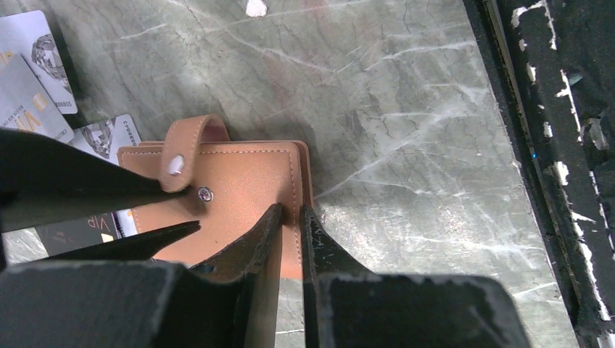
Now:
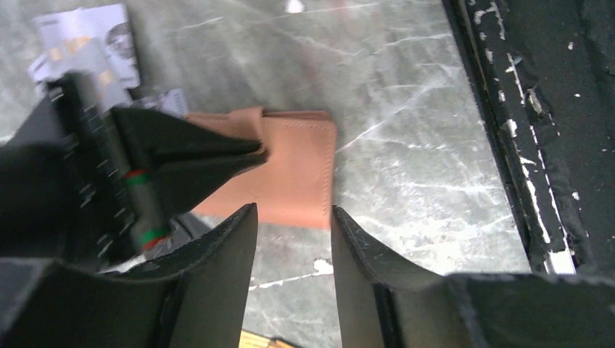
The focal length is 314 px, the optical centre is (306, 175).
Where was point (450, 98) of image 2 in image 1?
[471, 131]
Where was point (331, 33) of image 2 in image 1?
[306, 43]
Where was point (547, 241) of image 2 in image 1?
[606, 319]
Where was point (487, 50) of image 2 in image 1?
[529, 65]
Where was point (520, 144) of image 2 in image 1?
[572, 195]
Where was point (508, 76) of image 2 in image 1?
[560, 103]
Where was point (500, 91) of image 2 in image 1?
[546, 123]
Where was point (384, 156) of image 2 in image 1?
[383, 203]
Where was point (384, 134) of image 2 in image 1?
[381, 175]
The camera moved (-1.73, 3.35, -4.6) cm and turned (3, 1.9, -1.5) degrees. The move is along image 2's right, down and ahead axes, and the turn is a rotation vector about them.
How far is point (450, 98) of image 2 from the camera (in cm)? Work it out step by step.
Match in image 1: (471, 131)
Lens distortion: small
Corrected for the turn = (471, 131) rotated by (-3, -1.9, 1.5) degrees = (458, 152)
Parallax in y = 152 - 98 = 54 px
Pixels from centre = 152 - 175 = -23 px
Depth = (focal length · move down - pixels from centre · move ahead) / parallax = (314 · 3.35 - (-23) · (-4.6)) / 54 = (1051.9 - 105.8) / 54 = 946.1 / 54 = 17.5 cm
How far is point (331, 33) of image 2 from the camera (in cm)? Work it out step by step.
Match in image 1: (306, 43)
Lens distortion: small
Corrected for the turn = (306, 43) rotated by (-3, -1.9, 1.5) degrees = (299, 62)
Parallax in x = 299 - 331 = -32 px
Pixels from centre = 299 - 306 = -7 px
Depth = (focal length · move right - pixels from centre · move ahead) / parallax = (314 · (-1.73) - (-7) · (-4.6)) / (-32) = (-543.22 - 32.2) / (-32) = -575.42 / (-32) = 18.0 cm
